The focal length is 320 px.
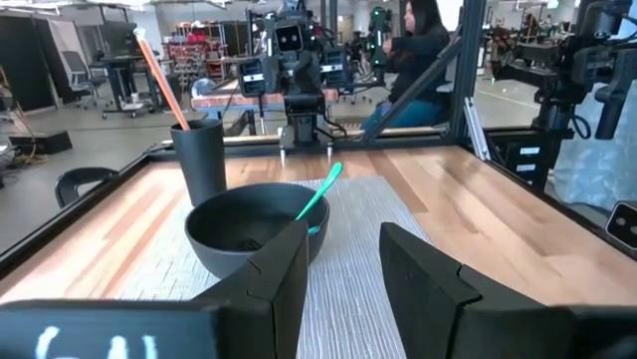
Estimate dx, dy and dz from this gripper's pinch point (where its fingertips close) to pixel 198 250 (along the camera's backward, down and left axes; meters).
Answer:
(-0.187, 0.044, 0.123)

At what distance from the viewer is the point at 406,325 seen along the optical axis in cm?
8.3

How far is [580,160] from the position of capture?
2092 mm

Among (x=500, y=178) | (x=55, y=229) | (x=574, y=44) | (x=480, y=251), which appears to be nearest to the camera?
(x=480, y=251)

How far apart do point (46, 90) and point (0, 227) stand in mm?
3166

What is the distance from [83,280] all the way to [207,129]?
245mm

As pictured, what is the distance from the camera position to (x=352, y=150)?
2.533 ft

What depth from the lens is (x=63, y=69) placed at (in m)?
4.459

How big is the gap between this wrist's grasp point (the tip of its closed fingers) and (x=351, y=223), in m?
0.358

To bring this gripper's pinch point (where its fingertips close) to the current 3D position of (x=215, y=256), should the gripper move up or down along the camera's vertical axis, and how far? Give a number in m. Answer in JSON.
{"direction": "down", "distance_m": 0.047}

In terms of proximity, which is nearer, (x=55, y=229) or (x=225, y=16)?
(x=55, y=229)

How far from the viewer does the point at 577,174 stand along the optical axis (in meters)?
2.145

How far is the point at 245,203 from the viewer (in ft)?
1.338

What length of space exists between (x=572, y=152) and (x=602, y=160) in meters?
0.175

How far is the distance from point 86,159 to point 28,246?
3551 mm

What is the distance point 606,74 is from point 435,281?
795 mm

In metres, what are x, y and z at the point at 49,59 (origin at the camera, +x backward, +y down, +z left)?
(-4.379, -1.688, 3.732)

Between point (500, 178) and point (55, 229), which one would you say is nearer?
point (55, 229)

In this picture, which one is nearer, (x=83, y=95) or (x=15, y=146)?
(x=15, y=146)

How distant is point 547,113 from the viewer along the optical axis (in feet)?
2.495

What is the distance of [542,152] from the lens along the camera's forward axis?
0.781m

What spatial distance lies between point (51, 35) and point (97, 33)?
1.817ft

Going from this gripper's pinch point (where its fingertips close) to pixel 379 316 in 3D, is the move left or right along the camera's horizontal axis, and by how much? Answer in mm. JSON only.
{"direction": "right", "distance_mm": 46}

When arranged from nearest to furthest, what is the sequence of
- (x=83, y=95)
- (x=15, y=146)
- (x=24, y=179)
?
(x=24, y=179)
(x=15, y=146)
(x=83, y=95)

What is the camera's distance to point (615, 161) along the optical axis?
6.255ft

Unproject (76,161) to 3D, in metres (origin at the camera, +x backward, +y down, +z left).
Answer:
(-3.252, -0.218, 2.497)

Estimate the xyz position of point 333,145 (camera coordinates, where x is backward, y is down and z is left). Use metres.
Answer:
(-0.764, -0.088, -0.031)
